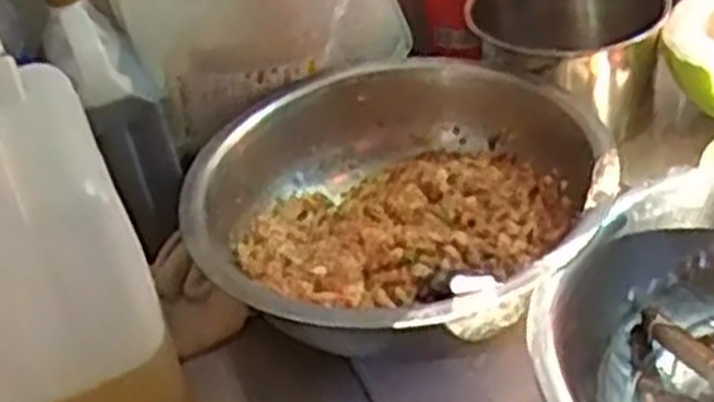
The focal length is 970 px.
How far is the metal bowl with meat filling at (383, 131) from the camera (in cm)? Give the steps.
Opposite edges: (179, 197), (616, 195)
Actual size ~ 36.6 cm
Size in pixels = sqrt((616 - 179)**2 + (197 - 195)**2) = 437 px
Distance = focal length * actual size / size in pixels = 970 * 36.6 / 437 = 81.2 cm
